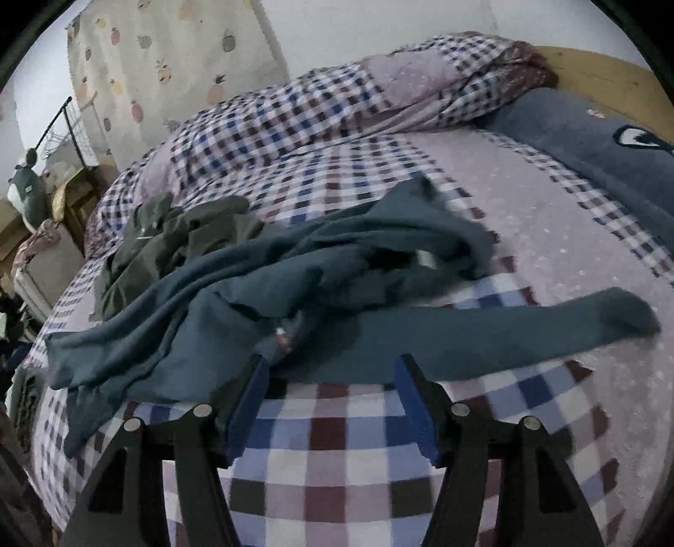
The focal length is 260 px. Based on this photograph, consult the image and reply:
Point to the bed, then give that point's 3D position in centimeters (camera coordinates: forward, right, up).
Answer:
[337, 476], at (12.7, 0.3, -10.9)

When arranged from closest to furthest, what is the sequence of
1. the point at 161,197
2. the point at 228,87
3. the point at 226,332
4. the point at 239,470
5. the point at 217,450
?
the point at 217,450 < the point at 239,470 < the point at 226,332 < the point at 161,197 < the point at 228,87

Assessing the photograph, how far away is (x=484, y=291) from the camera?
0.217 m

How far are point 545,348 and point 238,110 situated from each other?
0.861m

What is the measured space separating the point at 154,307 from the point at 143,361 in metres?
0.055

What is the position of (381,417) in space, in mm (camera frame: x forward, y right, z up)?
(157, 33, -83)

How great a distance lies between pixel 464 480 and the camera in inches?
1.78

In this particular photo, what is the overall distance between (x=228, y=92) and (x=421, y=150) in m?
0.935

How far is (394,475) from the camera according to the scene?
121mm

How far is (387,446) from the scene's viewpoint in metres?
0.139

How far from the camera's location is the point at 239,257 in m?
0.219

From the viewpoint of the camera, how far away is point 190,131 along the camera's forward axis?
61.3 centimetres

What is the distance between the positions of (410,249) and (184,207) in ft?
2.298

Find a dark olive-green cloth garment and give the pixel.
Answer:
(168, 236)

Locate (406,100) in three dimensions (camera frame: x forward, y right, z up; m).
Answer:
(0.533, 0.197, 0.510)

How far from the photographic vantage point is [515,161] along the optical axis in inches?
15.68

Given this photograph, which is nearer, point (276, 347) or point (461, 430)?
point (461, 430)

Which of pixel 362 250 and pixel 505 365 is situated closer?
pixel 505 365

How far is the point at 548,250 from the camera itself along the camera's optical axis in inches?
8.85
